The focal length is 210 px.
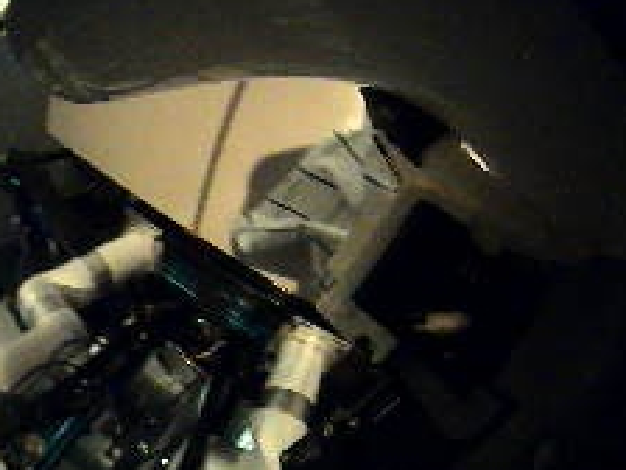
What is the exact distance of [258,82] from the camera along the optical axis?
0.765 ft

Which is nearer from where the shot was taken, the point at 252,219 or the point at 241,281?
the point at 252,219

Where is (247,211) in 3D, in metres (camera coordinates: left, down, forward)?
(0.092, -0.035, 0.290)

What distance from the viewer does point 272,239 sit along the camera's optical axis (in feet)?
0.760

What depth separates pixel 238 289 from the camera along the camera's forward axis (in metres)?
0.399

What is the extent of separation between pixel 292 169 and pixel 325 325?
11.94 inches

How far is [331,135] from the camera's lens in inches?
9.47

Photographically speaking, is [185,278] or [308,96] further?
[185,278]

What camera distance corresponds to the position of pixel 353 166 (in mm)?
213

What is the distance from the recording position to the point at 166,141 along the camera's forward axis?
27.6 centimetres

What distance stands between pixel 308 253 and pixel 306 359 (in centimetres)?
21.8

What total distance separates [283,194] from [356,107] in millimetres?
133

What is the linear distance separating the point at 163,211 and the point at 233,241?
0.496ft

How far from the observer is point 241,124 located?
254 mm

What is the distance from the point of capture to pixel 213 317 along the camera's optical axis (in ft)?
1.465

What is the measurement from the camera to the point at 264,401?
0.274 metres

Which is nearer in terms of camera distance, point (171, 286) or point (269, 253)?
point (269, 253)

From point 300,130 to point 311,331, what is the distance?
0.351 metres

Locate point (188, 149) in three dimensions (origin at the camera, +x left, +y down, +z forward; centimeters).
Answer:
(18.3, -13.3, 27.5)

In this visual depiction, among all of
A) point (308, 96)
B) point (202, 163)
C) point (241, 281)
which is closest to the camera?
point (308, 96)

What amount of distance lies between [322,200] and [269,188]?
80mm

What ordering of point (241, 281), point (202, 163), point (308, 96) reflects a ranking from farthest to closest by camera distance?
point (241, 281) → point (202, 163) → point (308, 96)

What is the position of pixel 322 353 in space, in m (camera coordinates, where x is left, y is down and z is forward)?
(-0.025, 0.238, 0.388)
